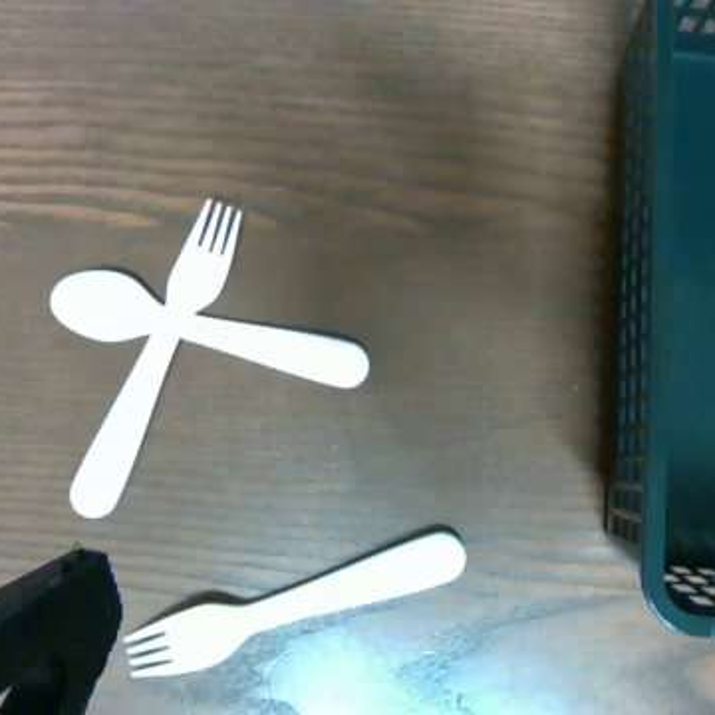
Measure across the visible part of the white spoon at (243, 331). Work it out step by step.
Physical span ~ 15.9 cm
Opposite edges: (53, 295), (367, 356)
Span in the image = sqrt((367 - 53)**2 + (356 - 295)**2) = 320 px
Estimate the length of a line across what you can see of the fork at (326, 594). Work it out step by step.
Physical span ~ 16.0 cm
Opposite edges: (130, 660), (464, 549)
Span in the image = sqrt((464 - 130)**2 + (660 - 549)**2) = 352 px
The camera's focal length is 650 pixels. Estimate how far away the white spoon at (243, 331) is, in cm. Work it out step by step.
Depth = focal length * physical span / span in the image = 650 * 15.9 / 320 = 32.3 cm
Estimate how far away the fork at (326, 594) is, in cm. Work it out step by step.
Depth = focal length * physical span / span in the image = 650 * 16.0 / 352 = 29.5 cm
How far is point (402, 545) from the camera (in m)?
0.303
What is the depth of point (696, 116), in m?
0.342
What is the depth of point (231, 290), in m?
0.321
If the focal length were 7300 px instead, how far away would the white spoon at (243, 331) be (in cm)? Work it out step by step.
Depth = focal length * physical span / span in the image = 7300 * 15.9 / 320 = 362.7 cm
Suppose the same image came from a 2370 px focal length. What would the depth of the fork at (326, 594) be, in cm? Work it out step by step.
Depth = focal length * physical span / span in the image = 2370 * 16.0 / 352 = 107.7 cm
